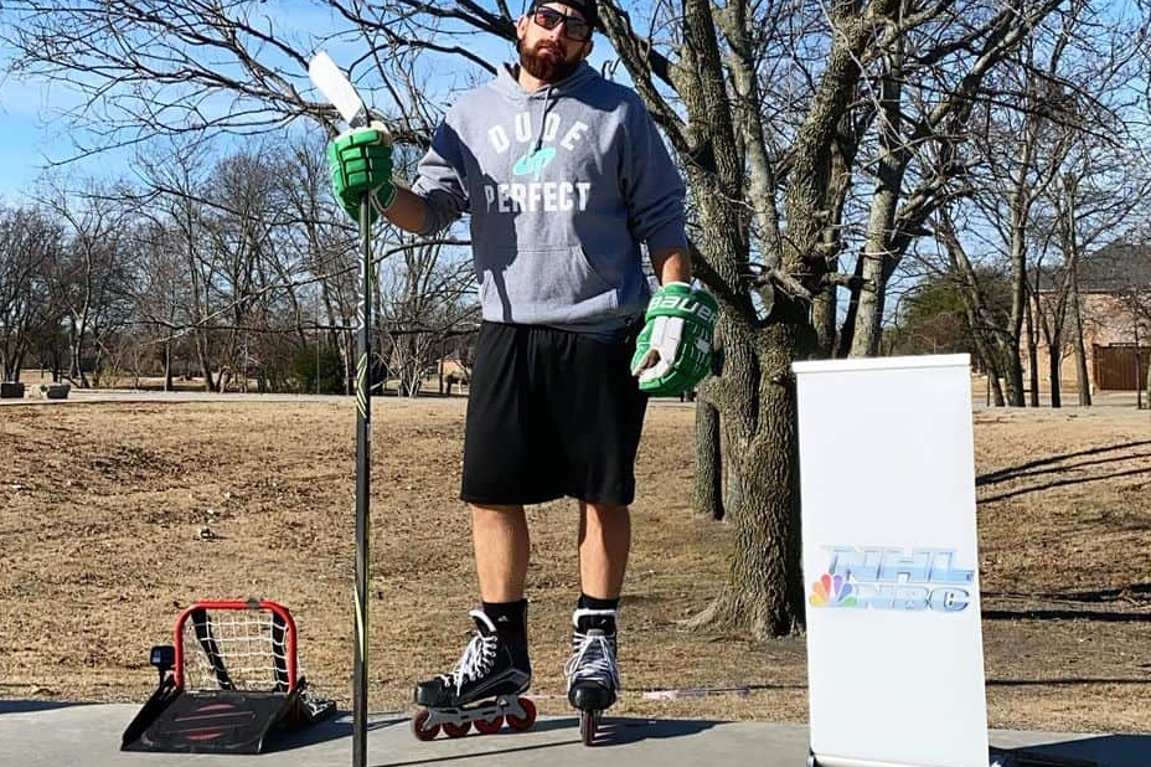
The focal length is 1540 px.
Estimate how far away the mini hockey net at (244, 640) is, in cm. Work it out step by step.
Edge pixels: (172, 646), (298, 646)
Real span ≈ 38.8 cm
Span in the image = 298 - 172 = 126 px
Depth = focal length * real span / span in the image = 1540 * 38.8 / 126 = 474.2 cm
